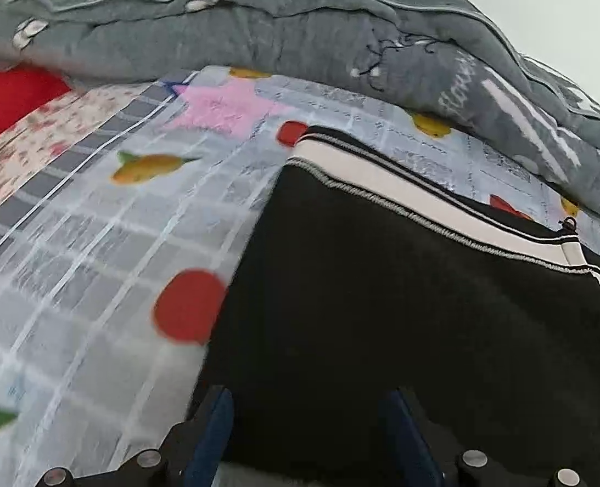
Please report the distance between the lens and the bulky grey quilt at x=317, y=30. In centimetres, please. 40.0 cm
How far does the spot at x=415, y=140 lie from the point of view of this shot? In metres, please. 0.373 m
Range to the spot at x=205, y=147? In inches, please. 11.5 in
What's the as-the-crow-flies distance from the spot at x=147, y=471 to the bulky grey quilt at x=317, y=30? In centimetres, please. 49.1 cm
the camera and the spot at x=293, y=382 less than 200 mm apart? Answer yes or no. yes
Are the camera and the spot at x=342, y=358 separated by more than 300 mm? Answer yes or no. no
